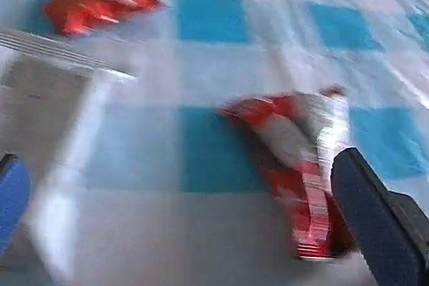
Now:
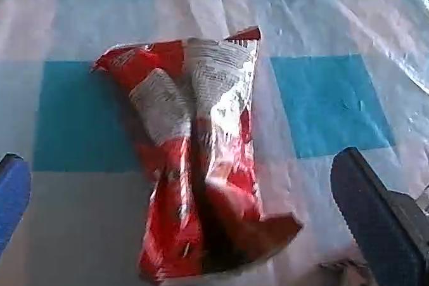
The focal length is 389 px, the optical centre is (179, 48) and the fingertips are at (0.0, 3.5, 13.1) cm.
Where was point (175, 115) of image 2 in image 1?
[299, 147]
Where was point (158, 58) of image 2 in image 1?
[275, 105]
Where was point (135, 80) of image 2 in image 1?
[260, 122]
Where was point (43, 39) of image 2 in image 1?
[173, 88]
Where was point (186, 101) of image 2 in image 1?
[304, 137]
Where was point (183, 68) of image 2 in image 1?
[295, 113]
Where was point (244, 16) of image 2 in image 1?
[326, 76]
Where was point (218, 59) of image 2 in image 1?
[319, 107]
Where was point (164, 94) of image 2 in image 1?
[287, 132]
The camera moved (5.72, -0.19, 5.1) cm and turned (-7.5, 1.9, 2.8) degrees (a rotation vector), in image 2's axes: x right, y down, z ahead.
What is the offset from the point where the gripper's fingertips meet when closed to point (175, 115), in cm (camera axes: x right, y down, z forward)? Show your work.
In image 1: (299, 147)
Lens distortion: too large to triangulate
Estimated depth ≈ 13.7 cm
Right of the camera = (x − centre x) × depth ÷ focal length = (175 − 179) × 13.7 ÷ 389 = -0.1 cm
Down from the camera = (y − centre y) × depth ÷ focal length = (115 − 48) × 13.7 ÷ 389 = 2.4 cm
Offset = (right, down, depth) − fingertips = (-0.1, 2.4, 13.7) − (0.0, 3.5, 13.1) = (-0.1, -1.1, 0.6) cm
Between the fingers? maybe
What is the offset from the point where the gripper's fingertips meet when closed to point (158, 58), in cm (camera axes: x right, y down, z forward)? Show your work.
In image 1: (275, 105)
Lens distortion: small
Corrected for the turn = (275, 105) rotated by (7.5, -1.9, -2.8) degrees = (262, 49)
Parallax in x = 262 − 158 = 104 px
Pixels from centre = 262 − 179 = 83 px
Depth = (focal length × move right − pixels from centre × move ahead) ÷ parallax = (389 × 5.72 − 83 × 5.1) ÷ 104 = (2225.08 − 423.3) ÷ 104 = 1801.78 ÷ 104 = 17.3 cm
Right of the camera = (x − centre x) × depth ÷ focal length = (158 − 179) × 17.3 ÷ 389 = -0.9 cm
Down from the camera = (y − centre y) × depth ÷ focal length = (58 − 48) × 17.3 ÷ 389 = 0.4 cm
Offset = (right, down, depth) − fingertips = (-0.9, 0.4, 17.3) − (0.0, 3.5, 13.1) = (-0.9, -3.1, 4.2) cm
Between the fingers? no
